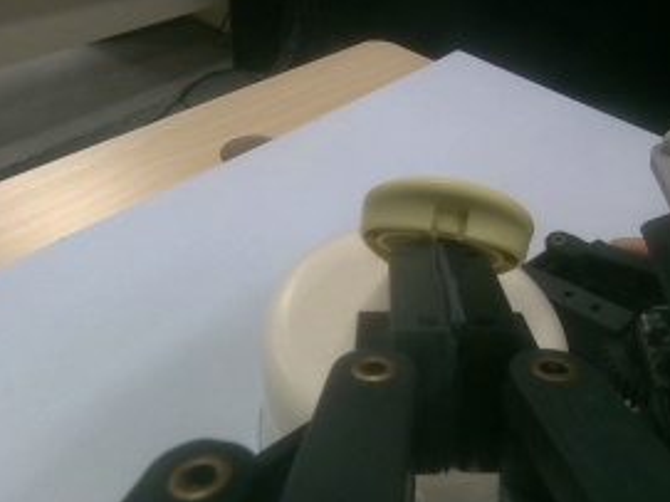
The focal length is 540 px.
- In this picture, how far from the camera is the container at (320,312)? Measure in centimetres.
- ~13.1 cm.
- In this picture, how far from the camera is the yellowish round cap at (446,213)? Measure in centimetres.
- ~10.2 cm.
- In this picture, how far from the camera is the spot at pixel (270,391)? Measure in centimetres.
- ~12.1 cm.
- In this picture, how far from the camera is the spot at pixel (100,139)? Measure in centimetres.
- ~156.4 cm.
- In this picture, how far from the camera is the spot at pixel (406,409)? Measure in centimetres.
- ~6.3 cm.
- In this picture, how far from the camera is the spot at pixel (184,139)? Measure in centimetres.
- ~42.5 cm.
- From the camera's viewpoint, is the spot at pixel (184,374) closer in than the spot at pixel (443,16)? (Y/N)
- Y.
- distance the yellowish round cap at (446,213) and the container at (320,312)
Measure in centimetres.
- ~4.4 cm.
